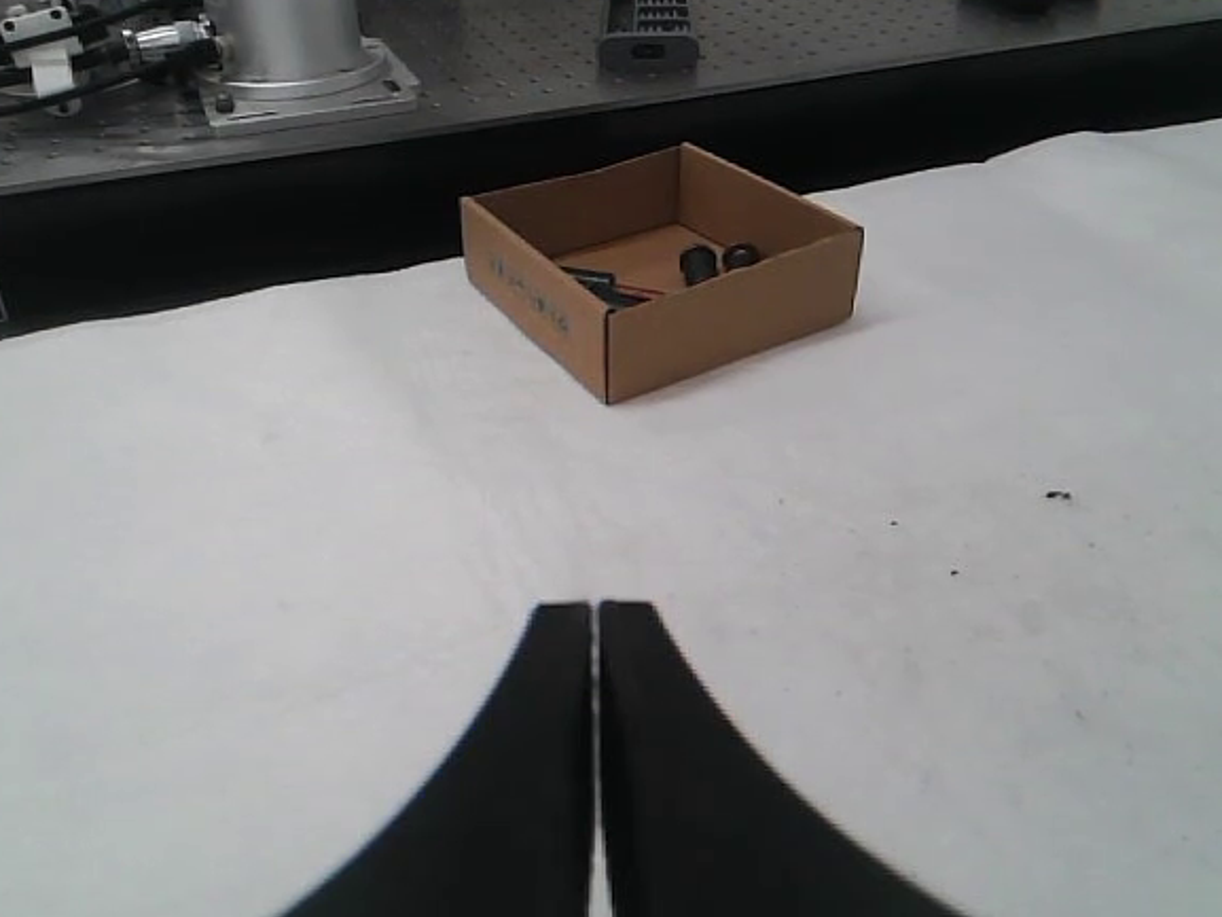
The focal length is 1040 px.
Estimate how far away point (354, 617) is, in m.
0.371
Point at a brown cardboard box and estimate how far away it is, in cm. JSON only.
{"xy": [627, 219], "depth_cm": 61.6}
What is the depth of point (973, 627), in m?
0.359
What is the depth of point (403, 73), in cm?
69.7
